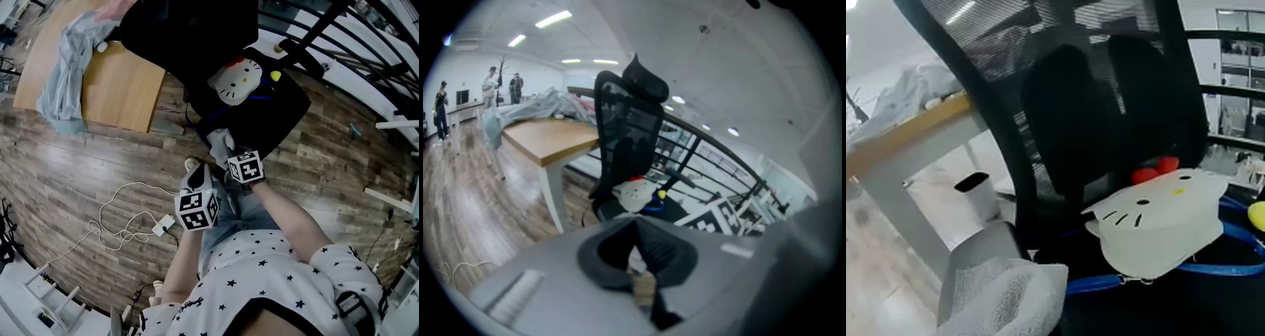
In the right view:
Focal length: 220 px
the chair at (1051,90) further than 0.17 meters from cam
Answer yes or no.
Yes.
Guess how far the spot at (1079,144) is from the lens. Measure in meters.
About 0.379 meters.
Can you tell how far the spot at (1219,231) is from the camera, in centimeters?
Maybe 32.9 centimeters.
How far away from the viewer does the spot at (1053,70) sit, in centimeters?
35.6 centimeters from the camera.
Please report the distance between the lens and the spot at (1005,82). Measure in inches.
Roughly 13.1 inches from the viewpoint.
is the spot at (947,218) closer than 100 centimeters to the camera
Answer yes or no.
No.
